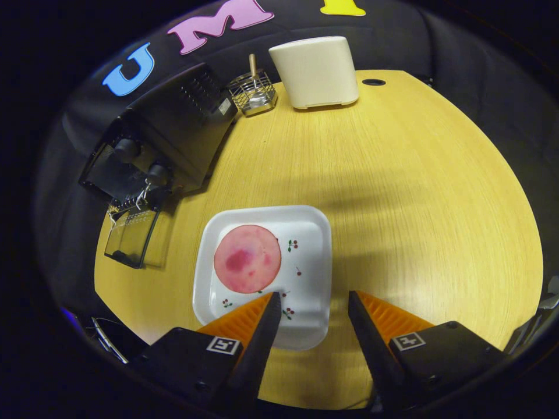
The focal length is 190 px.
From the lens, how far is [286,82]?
0.26 meters

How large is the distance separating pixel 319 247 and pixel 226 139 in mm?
312

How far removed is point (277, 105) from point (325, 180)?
0.920ft

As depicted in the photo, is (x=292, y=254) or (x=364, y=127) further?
(x=364, y=127)

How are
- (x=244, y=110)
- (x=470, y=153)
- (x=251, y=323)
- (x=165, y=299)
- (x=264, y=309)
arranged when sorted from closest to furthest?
(x=251, y=323) < (x=264, y=309) < (x=470, y=153) < (x=165, y=299) < (x=244, y=110)

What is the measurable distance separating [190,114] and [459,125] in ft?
1.44

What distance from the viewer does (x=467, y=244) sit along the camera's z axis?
0.371ft

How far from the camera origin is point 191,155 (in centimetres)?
25.9

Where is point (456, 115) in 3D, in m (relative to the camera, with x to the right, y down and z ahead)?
(0.302, -0.208, 0.187)

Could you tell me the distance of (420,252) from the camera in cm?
13.4

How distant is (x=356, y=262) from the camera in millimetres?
156

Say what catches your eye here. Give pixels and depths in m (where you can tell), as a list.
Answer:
- white square plate (314, 232): 0.188 m
- toaster oven (170, 134): 0.214 m
- wire basket (253, 93)
- boxy container (316, 71)
- pale yellow wood-grain table (402, 192): 0.170 m

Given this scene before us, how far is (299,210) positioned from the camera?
20.0 centimetres

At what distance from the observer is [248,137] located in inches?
12.99

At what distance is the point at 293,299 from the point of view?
0.531ft

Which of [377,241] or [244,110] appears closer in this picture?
[377,241]

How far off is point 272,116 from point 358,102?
6.78 inches

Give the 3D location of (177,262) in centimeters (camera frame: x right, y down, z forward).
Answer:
(-15.7, 8.7, 24.7)
